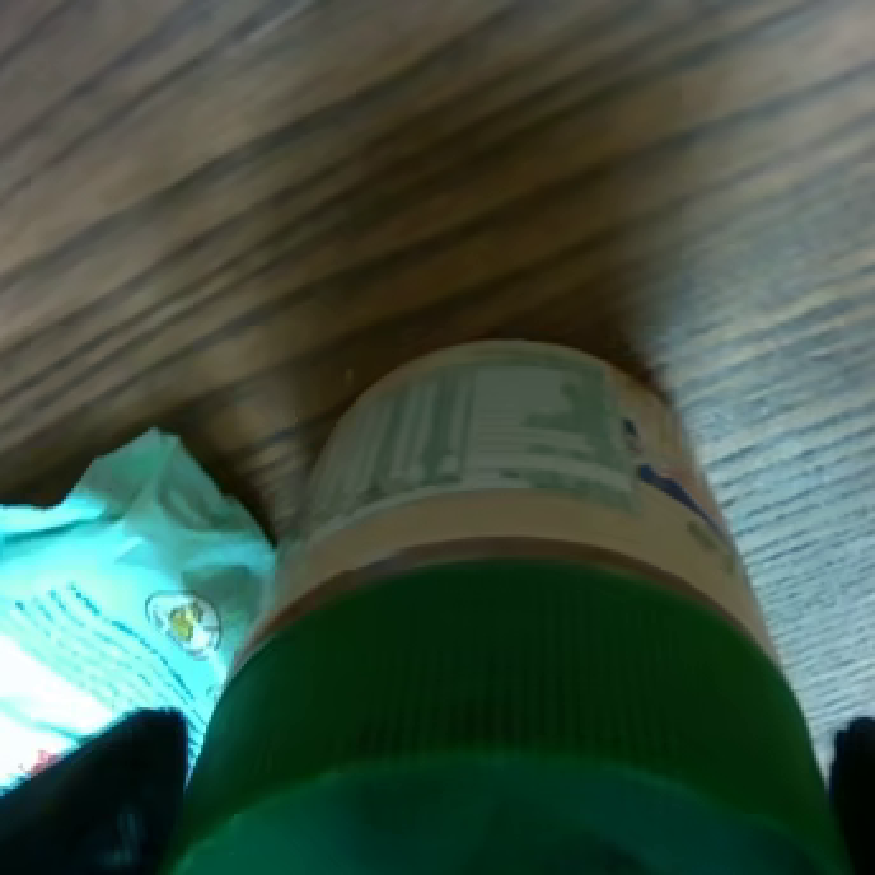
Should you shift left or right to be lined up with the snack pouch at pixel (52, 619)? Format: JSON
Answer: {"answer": "left"}
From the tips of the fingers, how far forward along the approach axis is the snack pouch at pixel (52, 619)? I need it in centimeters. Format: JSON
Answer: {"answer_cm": 3.0}
